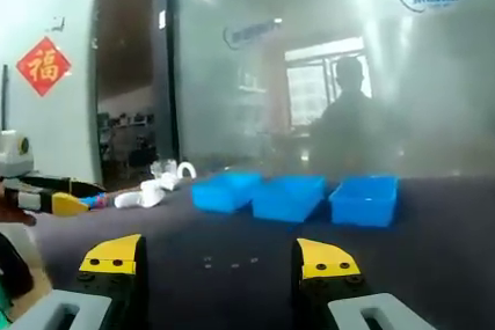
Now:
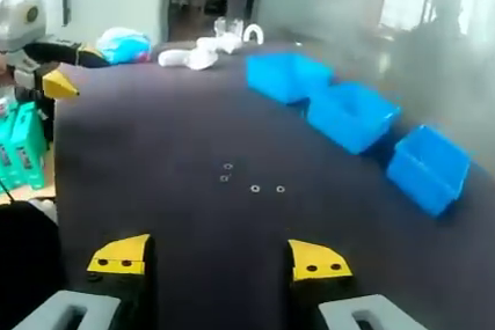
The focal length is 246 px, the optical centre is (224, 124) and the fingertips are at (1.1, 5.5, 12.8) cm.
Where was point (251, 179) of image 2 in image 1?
[229, 260]
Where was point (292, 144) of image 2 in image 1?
[250, 232]
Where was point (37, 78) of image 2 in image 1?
[45, 197]
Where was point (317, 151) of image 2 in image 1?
[271, 230]
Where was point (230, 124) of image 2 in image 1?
[195, 234]
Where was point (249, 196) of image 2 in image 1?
[232, 270]
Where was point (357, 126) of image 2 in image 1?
[296, 201]
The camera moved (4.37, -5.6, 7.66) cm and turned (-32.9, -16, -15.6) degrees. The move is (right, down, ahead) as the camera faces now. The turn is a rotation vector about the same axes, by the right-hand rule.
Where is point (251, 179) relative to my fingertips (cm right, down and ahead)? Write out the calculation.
Same point in image 1: (229, 260)
Lens distortion: too large to triangulate
Depth by eye ≈ 27.0 cm
Right of the camera ≈ 3.1 cm
Down from the camera ≈ 6.1 cm
Offset = (right, down, depth) - fingertips = (3.1, 6.1, 27.0) - (1.1, 5.5, 12.8) = (2.0, 0.6, 14.2) cm
Would the fingertips close on that exact spot? no
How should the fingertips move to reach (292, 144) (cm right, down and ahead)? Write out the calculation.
Same point in image 1: (250, 232)
Lens distortion: too large to triangulate
Depth by eye ≈ 33.5 cm
Right of the camera ≈ 9.6 cm
Down from the camera ≈ 2.7 cm
Offset = (right, down, depth) - fingertips = (9.6, 2.7, 33.5) - (1.1, 5.5, 12.8) = (8.5, -2.8, 20.7) cm
Would the fingertips close on that exact spot? no
